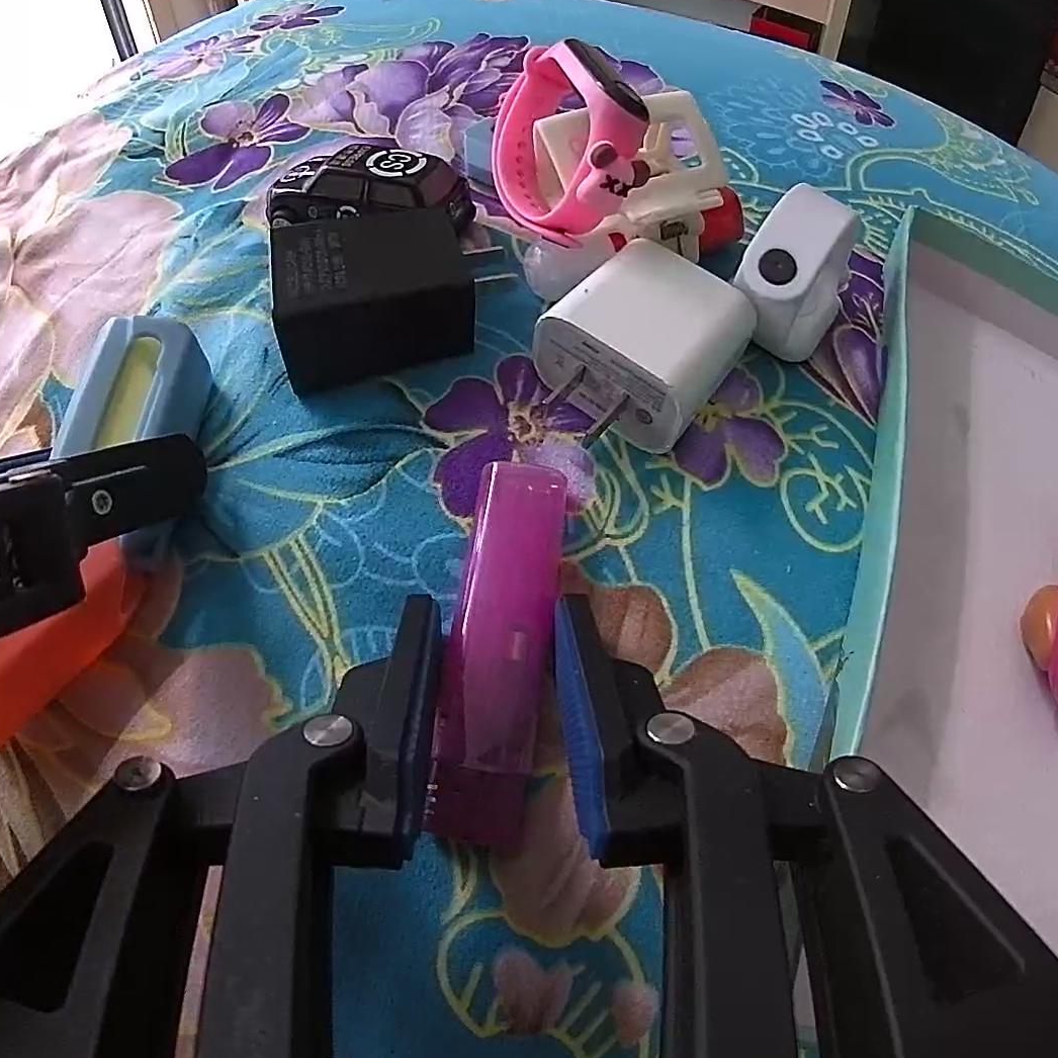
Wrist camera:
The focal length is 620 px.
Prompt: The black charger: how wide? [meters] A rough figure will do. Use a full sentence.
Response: The black charger measures 0.05 metres across.

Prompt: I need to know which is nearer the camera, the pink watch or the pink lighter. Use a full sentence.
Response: Between the pink watch and the pink lighter, the one that comes first in depth is the pink lighter.

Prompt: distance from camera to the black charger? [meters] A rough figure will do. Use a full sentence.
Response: The z-distance from the camera to the black charger is 0.14 metres.

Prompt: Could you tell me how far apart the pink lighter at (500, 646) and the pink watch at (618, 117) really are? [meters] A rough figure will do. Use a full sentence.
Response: The direct distance between the pink lighter at (500, 646) and the pink watch at (618, 117) works out to 0.13 metres.

